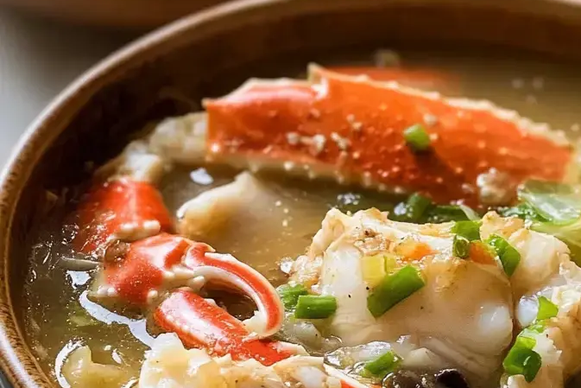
### I want to know how far the chopped green onion at (394, 289) is from the camera. (Unit: cm) Round it.
33

### How far back from the lens is the crab leg meat at (380, 136), in cm? Round it.
38

### How far apart are the white fish chunk at (428, 312) and the crab leg meat at (380, 136) in real space, point to point, in cm? Round it.
6

### What is the true length of the crab leg meat at (380, 136), not its size in pixels, in cm? Round it.
8

